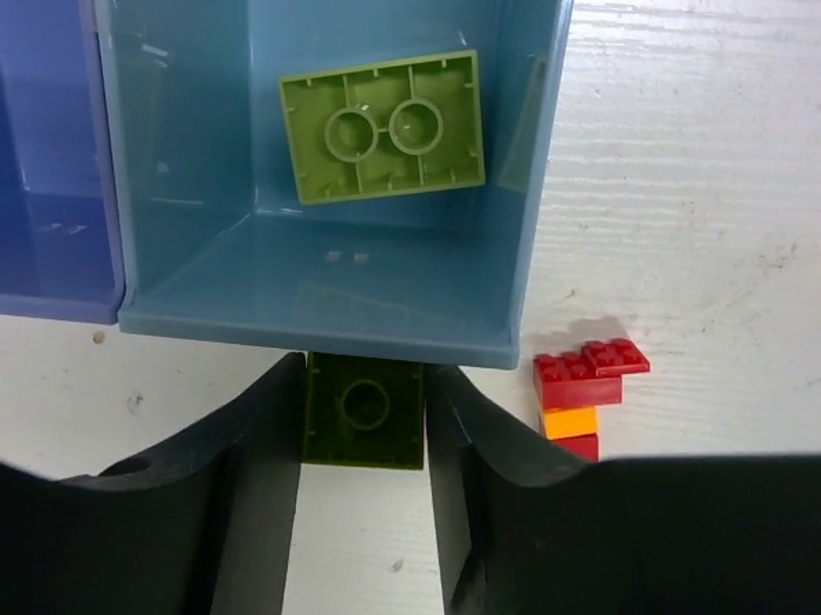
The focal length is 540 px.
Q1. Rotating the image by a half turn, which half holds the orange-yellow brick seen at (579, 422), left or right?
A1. left

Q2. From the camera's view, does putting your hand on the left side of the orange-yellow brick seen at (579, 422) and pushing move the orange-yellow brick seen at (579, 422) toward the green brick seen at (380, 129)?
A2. no

